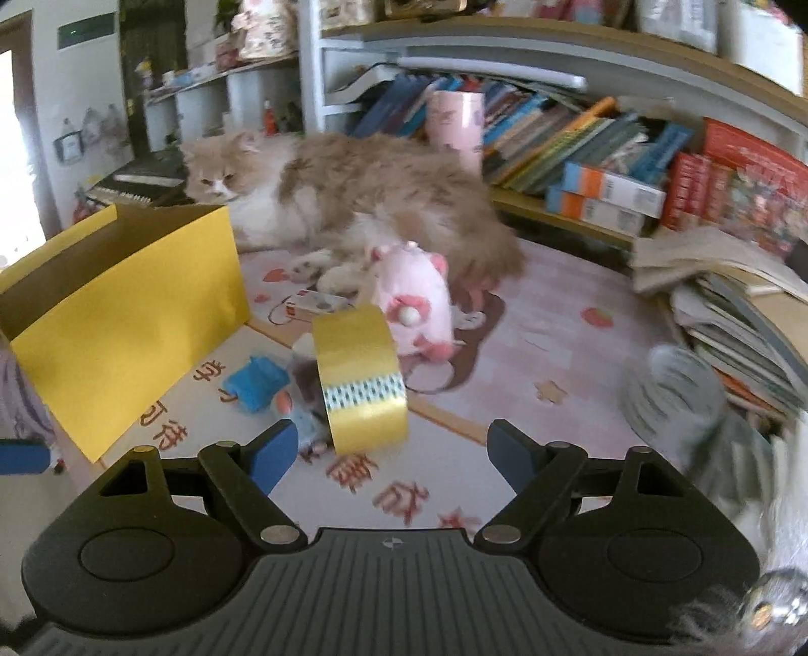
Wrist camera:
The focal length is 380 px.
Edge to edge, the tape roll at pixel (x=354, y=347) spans 4.1 centimeters.
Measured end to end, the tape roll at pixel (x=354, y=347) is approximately 8.1 centimeters.
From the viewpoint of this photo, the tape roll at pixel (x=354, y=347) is 20.0 centimeters away.
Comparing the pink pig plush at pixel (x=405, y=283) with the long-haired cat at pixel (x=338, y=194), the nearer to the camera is the pink pig plush.
